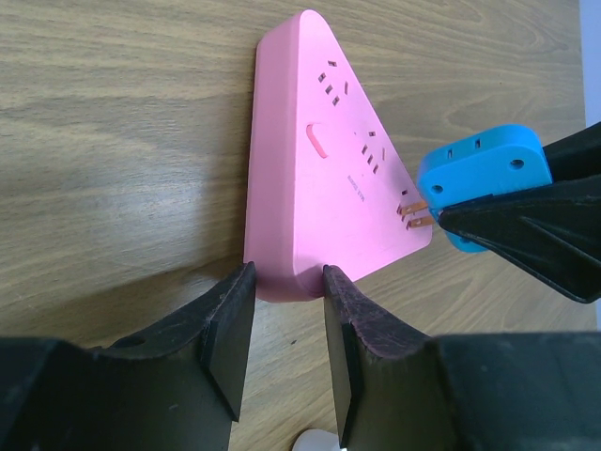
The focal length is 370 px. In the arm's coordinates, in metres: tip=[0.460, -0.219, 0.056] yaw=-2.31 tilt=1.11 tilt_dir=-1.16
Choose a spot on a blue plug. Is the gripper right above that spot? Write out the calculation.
Blue plug: pixel (501, 160)
Where the gripper would land: (288, 270)
Error right in the picture ≈ 0.076 m
Error up in the picture ≈ 0.046 m
Picture right, in the arm's axes = (cos(yaw), sin(yaw)) = (cos(-2.31), sin(-2.31)) = (-0.674, -0.739)
Picture up, in the arm's axes = (-sin(yaw), cos(yaw)) = (0.739, -0.674)
Move = error right × picture right + error up × picture up = 0.076 × (-0.674, -0.739) + 0.046 × (0.739, -0.674) = (-0.017, -0.087) m
New position = tip + move = (0.460, -0.219) + (-0.017, -0.087) = (0.443, -0.306) m
Length of the move = √((-0.017)² + (-0.087)²) = 0.089 m
Lined up (within 0.02 m)? 0.089 ≥ 0.02, so no
